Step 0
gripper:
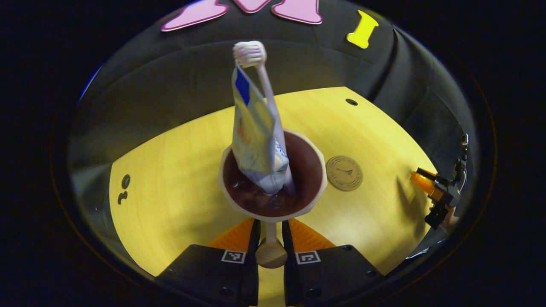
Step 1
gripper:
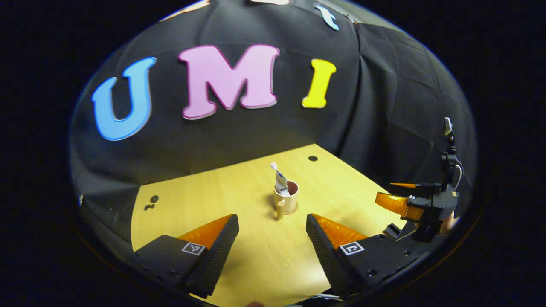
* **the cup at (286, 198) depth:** 35.6 centimetres
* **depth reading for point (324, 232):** 9.3 centimetres
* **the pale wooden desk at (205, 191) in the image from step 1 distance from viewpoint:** 49.6 centimetres
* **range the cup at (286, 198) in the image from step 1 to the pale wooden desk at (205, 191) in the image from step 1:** 34.6 centimetres
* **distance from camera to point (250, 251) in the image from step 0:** 7.0 centimetres
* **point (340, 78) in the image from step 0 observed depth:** 40.9 centimetres
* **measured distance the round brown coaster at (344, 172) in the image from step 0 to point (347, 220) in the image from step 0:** 11.2 centimetres
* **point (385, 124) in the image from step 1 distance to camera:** 57.9 centimetres
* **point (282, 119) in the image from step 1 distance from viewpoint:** 55.5 centimetres
